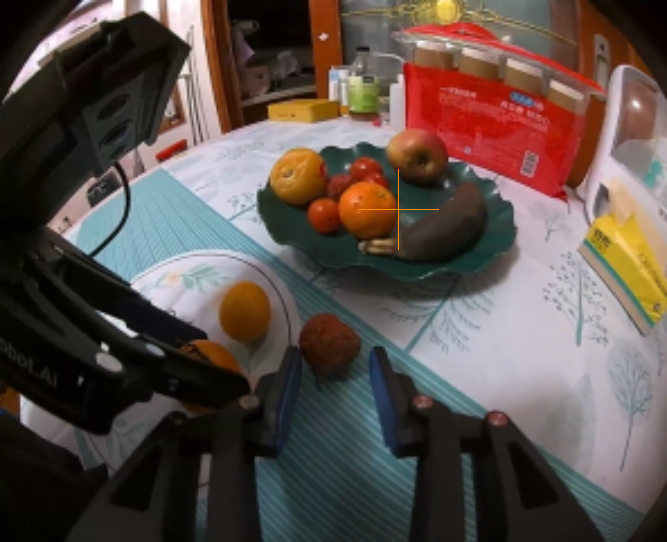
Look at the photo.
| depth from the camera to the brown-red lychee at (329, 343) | 11.6 cm |
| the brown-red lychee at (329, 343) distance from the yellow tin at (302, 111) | 60.5 cm |
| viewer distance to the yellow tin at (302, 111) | 50.9 cm |
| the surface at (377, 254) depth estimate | 18.0 cm |
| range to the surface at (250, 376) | 13.4 cm |
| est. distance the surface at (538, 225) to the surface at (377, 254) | 21.6 cm |
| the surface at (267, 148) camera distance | 40.2 cm |
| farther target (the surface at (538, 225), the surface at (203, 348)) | the surface at (538, 225) |
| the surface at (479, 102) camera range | 24.1 cm |
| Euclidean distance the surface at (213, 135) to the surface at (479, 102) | 151.6 cm |
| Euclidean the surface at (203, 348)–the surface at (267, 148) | 40.9 cm |
